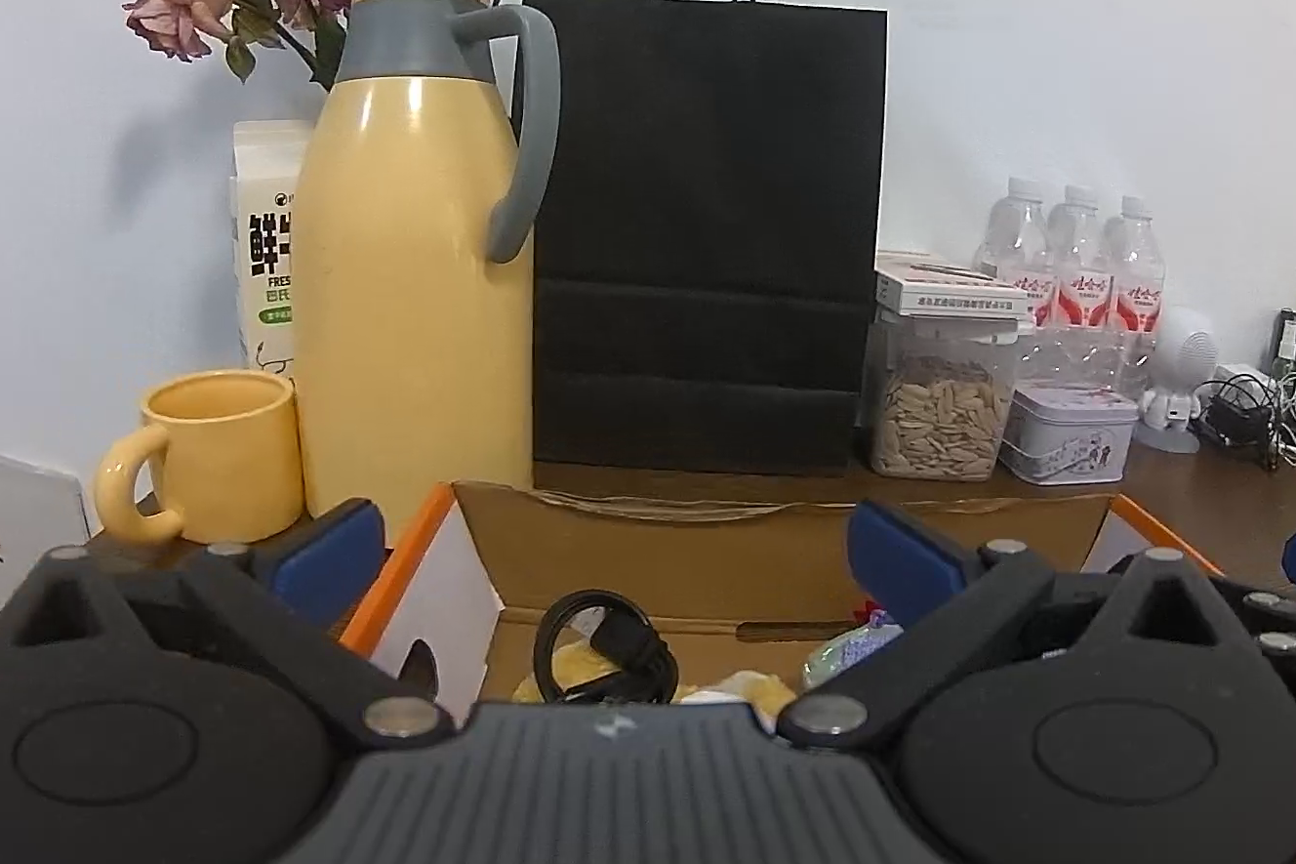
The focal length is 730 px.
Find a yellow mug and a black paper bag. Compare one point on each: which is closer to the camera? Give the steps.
Yellow mug: pixel (218, 440), depth ≈ 34.2 cm
Black paper bag: pixel (706, 233), depth ≈ 48.1 cm
Depths: 34.2 < 48.1
Answer: yellow mug
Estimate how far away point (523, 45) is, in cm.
31.8
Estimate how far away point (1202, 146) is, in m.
0.533
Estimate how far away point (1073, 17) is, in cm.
52.2
